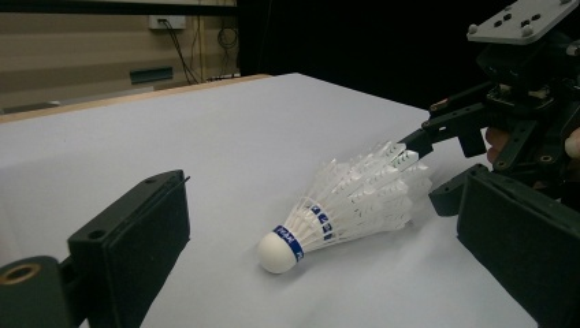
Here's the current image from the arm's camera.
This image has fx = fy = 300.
Please determine how far apart the point at [449, 272] and the point at [382, 105] are. (Unit: centimetres)
35.7
farther from camera: the point at [449, 272] or the point at [382, 105]?
point at [382, 105]
Estimate the camera's range to the point at [73, 64]. (Unit: centimetres)
121.8
Is the point at [152, 310] out past 9.8 cm from the camera? True or false?
True
Give the 3D distance separating the point at [331, 100] and the point at [253, 213]. (Unit: centimetres)
33.3
What's farther from the viewpoint: the point at [253, 213] or the point at [331, 100]?
point at [331, 100]
Guess how far the point at [223, 137] is from the lens. (Unit: centimetres)
36.1
